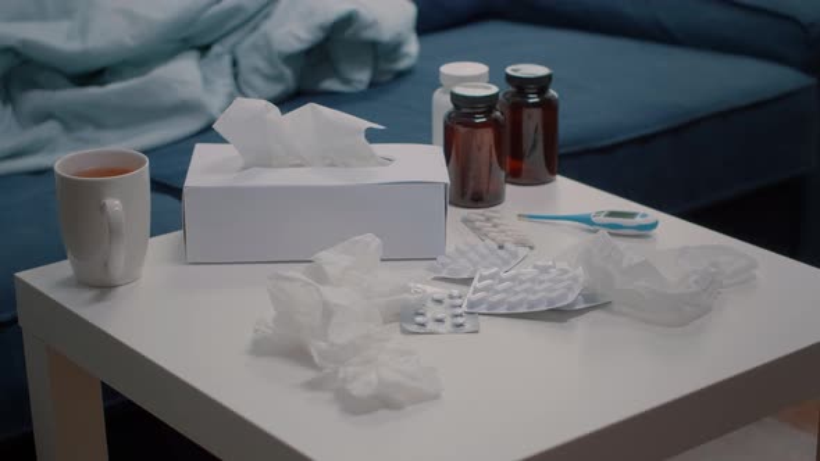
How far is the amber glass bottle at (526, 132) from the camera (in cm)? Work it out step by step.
Edges: (530, 63), (529, 186)
True size ≈ 11.0 cm
Size in the image = √((530 - 529)² + (186 - 63)²) = 123 px
Focal length ≈ 1830 px
Depth = focal length × true size / size in the image = 1830 × 11.0 / 123 = 163.7 cm
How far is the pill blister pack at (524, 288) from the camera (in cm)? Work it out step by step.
Edges: (466, 295), (583, 281)
True size ≈ 8.9 cm
Size in the image = √((583 - 466)² + (295 - 281)²) = 118 px
Depth = focal length × true size / size in the image = 1830 × 8.9 / 118 = 138.0 cm
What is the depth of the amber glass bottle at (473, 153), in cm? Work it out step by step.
Edges: (474, 83), (473, 208)
True size ≈ 10.8 cm
Size in the image = √((474 - 473)² + (208 - 83)²) = 125 px
Depth = focal length × true size / size in the image = 1830 × 10.8 / 125 = 158.1 cm
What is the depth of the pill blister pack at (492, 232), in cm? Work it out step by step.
Edges: (460, 220), (527, 235)
True size ≈ 5.7 cm
Size in the image = √((527 - 460)² + (235 - 220)²) = 69 px
Depth = focal length × true size / size in the image = 1830 × 5.7 / 69 = 151.2 cm
